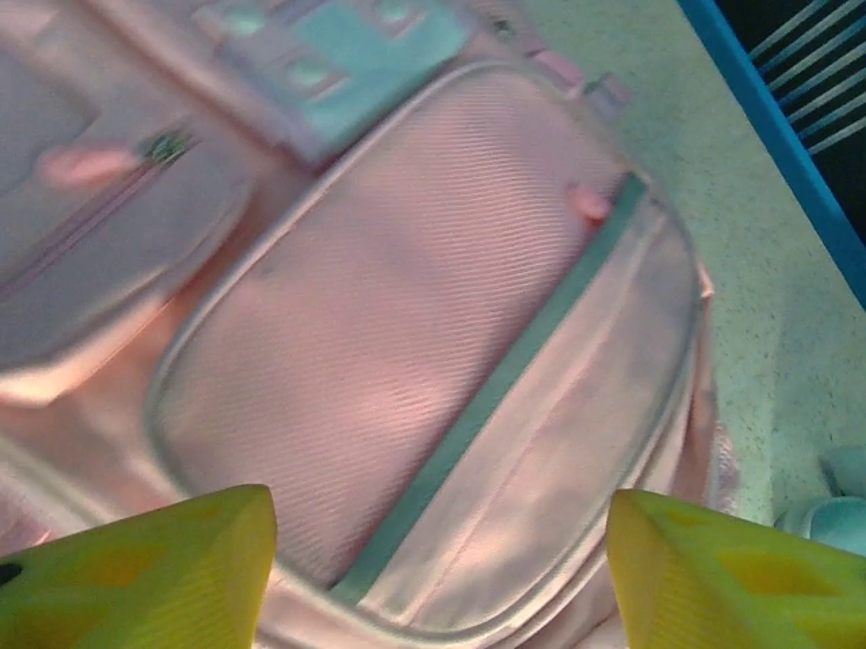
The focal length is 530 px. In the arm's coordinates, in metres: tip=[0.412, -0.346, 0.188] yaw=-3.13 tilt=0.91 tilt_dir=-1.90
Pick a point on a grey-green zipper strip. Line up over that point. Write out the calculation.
Grey-green zipper strip: at (501, 392)
Where the gripper would land: (338, 521)
Offset right in the picture ~ 0.054 m
Offset up in the picture ~ 0.043 m
Picture right, in the arm's axes = (cos(yaw), sin(yaw)) = (cos(-3.13), sin(-3.13)) = (-1.000, -0.012)
Picture up, in the arm's axes = (-sin(yaw), cos(yaw)) = (0.012, -1.000)
Move = offset right * picture right + offset up * picture up = 0.054 * (-1.000, -0.012) + 0.043 * (0.012, -1.000) = (-0.053, -0.044) m
Target = tip + move = (0.412, -0.346) + (-0.053, -0.044) = (0.359, -0.390) m
Distance to move = sqrt((-0.053)**2 + (-0.044)**2) = 0.069 m
Lined up before moving (within 0.02 m)? 0.069 >= 0.02, so no
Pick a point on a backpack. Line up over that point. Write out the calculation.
Backpack: at (203, 176)
Where the gripper would land: (338, 521)
Offset right in the picture ~ -0.057 m
Offset up in the picture ~ 0.120 m
Picture right, in the arm's axes = (cos(yaw), sin(yaw)) = (cos(-3.13), sin(-3.13)) = (-1.000, -0.012)
Picture up, in the arm's axes = (-sin(yaw), cos(yaw)) = (0.012, -1.000)
Move = offset right * picture right + offset up * picture up = -0.057 * (-1.000, -0.012) + 0.120 * (0.012, -1.000) = (0.058, -0.119) m
Target = tip + move = (0.412, -0.346) + (0.058, -0.119) = (0.470, -0.465) m
Distance to move = sqrt(0.058**2 + (-0.119)**2) = 0.132 m
Lined up before moving (within 0.02 m)? 0.132 >= 0.02, so no
